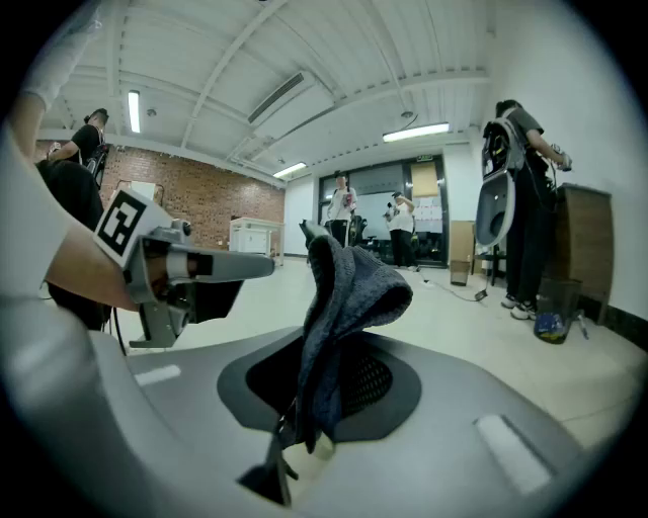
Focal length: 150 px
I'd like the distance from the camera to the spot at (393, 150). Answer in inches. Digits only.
118.0

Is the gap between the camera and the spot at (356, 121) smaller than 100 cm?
No

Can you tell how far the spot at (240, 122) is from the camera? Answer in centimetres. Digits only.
225.4

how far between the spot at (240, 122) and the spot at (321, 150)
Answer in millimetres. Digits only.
1974

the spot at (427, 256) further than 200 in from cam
No

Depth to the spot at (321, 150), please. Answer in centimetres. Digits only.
343.1

